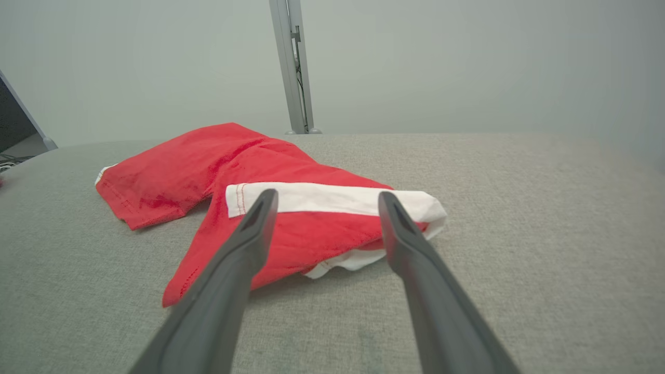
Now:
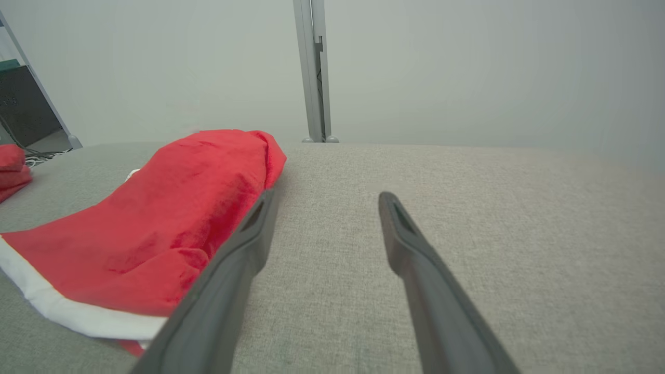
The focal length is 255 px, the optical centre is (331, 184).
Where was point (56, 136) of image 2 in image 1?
[30, 141]
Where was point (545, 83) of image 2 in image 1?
[522, 68]
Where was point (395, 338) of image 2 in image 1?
[367, 322]
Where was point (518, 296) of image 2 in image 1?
[488, 275]
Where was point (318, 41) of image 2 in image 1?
[295, 31]
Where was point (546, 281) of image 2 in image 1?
[516, 260]
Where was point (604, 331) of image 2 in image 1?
[573, 305]
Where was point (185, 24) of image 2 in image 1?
[157, 17]
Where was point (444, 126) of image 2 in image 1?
[425, 114]
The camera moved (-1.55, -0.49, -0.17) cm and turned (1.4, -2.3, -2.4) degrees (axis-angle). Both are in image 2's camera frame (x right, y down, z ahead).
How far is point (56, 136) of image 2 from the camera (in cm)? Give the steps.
Same point in image 1: (30, 141)
Lens distortion: too large to triangulate
Estimated depth ≈ 189.0 cm
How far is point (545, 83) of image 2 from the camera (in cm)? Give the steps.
Same point in image 1: (522, 68)
Lens distortion: too large to triangulate
Estimated depth ≈ 54.9 cm
